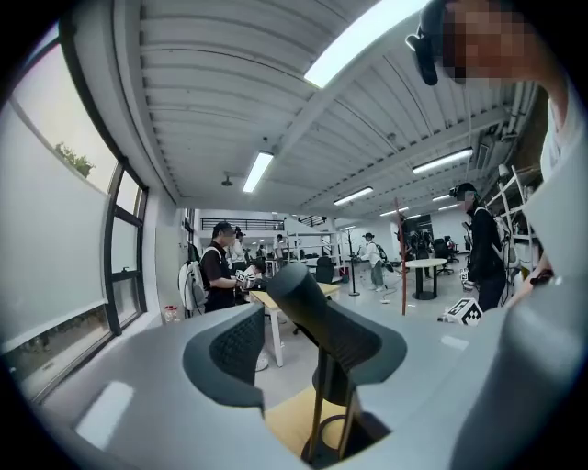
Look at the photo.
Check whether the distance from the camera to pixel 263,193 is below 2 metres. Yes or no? No.
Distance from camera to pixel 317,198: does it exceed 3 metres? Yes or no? Yes.
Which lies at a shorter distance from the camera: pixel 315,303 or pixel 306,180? Between pixel 315,303 and pixel 306,180, the lens is nearest to pixel 315,303.
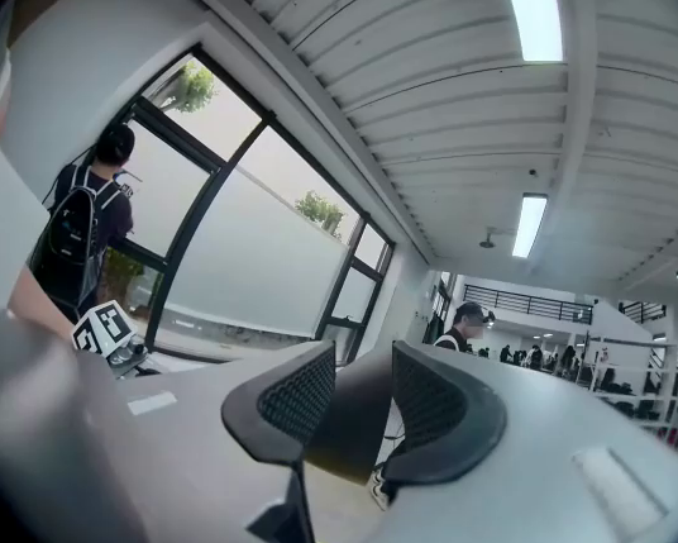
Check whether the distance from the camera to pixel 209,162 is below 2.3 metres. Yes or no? Yes.
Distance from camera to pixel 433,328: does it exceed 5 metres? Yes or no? No.
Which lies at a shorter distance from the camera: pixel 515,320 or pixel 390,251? Between pixel 515,320 and pixel 390,251, the lens is nearest to pixel 390,251.
